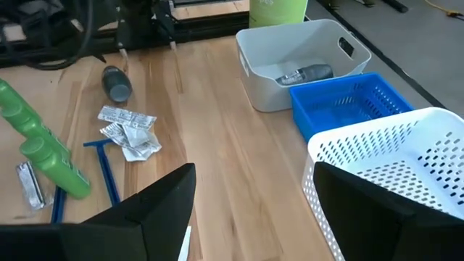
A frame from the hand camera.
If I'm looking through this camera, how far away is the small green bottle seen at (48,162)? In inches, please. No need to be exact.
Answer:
10
